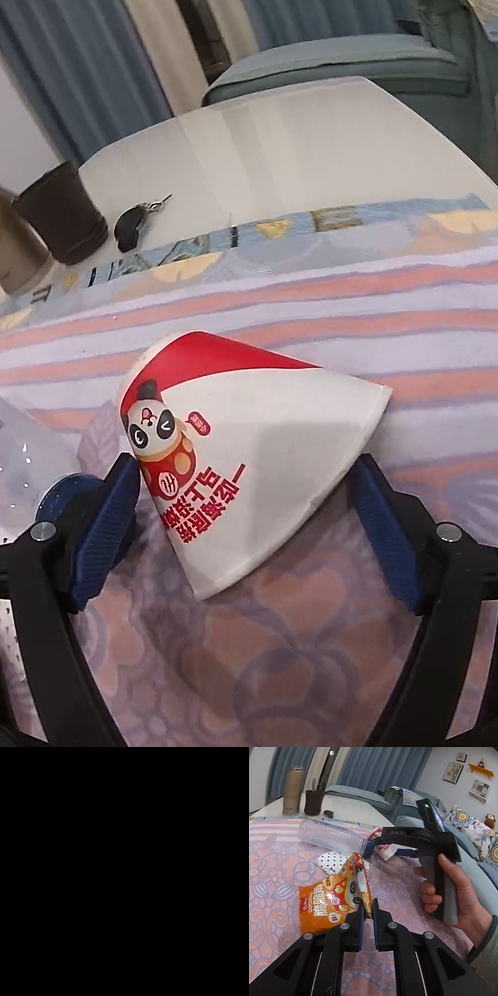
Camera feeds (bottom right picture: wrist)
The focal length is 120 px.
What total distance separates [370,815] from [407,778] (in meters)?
2.068

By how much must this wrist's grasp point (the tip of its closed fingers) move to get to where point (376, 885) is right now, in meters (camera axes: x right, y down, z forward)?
(0.011, -0.013, 0.071)

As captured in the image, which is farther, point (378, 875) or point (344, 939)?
point (378, 875)

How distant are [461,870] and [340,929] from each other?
6.67 inches

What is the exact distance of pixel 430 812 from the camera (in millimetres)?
165

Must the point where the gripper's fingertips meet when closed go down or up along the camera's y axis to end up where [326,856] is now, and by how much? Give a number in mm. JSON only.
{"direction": "up", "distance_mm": 64}

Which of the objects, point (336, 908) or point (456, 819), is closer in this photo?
point (336, 908)

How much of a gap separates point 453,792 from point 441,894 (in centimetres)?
196.7

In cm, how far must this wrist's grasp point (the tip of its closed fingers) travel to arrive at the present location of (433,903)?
10.5

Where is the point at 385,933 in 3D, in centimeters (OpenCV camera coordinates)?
(0.8, 4.1, 7.0)

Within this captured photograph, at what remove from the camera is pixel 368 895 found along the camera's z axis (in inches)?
4.28

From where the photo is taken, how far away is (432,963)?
4.2 cm

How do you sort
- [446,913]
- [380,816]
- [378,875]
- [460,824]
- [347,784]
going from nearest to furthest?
[446,913] → [378,875] → [380,816] → [460,824] → [347,784]

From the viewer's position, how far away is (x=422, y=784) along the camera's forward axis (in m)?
1.729

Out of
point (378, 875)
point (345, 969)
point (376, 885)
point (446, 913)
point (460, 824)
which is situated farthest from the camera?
point (460, 824)

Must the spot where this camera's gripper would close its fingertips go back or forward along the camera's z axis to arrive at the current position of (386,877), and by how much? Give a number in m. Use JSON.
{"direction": "forward", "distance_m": 0.096}

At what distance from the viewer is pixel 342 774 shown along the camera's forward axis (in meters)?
1.446

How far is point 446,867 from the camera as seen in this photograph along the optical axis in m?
0.148

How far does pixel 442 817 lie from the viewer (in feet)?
3.712

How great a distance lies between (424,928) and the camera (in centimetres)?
16.3

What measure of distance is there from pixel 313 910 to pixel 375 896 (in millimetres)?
99

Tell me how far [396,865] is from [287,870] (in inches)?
8.86

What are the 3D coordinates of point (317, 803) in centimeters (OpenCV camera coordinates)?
(-19.6, -24.5, 33.6)

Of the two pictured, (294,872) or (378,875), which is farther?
(378,875)

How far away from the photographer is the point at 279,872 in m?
0.143

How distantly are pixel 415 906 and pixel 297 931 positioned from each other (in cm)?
18.5

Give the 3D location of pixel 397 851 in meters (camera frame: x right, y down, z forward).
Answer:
(0.063, -0.052, 0.305)
